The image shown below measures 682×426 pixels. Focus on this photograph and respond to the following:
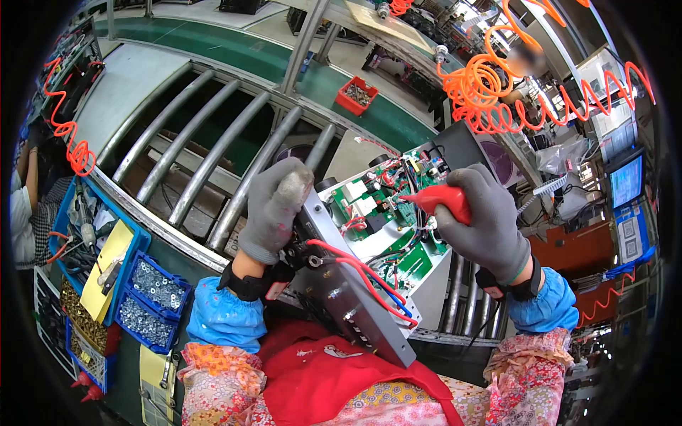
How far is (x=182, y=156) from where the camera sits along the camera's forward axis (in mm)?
706

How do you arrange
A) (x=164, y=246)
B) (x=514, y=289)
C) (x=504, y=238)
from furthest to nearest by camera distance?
(x=164, y=246) → (x=514, y=289) → (x=504, y=238)

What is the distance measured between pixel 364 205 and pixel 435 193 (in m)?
0.12

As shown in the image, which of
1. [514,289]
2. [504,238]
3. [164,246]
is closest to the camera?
[504,238]

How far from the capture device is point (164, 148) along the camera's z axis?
704mm

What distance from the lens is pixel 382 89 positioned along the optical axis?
1033 mm

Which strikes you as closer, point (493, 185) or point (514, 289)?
point (493, 185)

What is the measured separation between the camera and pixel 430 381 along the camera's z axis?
199mm

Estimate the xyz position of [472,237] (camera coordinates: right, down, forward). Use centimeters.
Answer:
(13.4, 3.1, 19.7)

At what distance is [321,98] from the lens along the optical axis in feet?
2.79

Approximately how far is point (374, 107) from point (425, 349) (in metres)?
1.87

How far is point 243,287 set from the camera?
0.24m

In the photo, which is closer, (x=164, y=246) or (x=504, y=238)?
(x=504, y=238)

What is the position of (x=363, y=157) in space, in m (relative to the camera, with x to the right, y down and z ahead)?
(0.073, -0.183, 0.762)

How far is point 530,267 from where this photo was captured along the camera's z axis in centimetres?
18.7

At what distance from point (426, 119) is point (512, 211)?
1.08 m

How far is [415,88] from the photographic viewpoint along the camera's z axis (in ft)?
3.71

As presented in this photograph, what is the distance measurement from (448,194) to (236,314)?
291mm

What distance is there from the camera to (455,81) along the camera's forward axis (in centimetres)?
40.2

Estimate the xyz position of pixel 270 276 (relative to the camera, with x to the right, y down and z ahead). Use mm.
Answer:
(-98, 91, 274)

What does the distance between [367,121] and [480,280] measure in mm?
788

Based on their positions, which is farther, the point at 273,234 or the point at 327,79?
the point at 327,79

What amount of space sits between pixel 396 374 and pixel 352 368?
54 millimetres
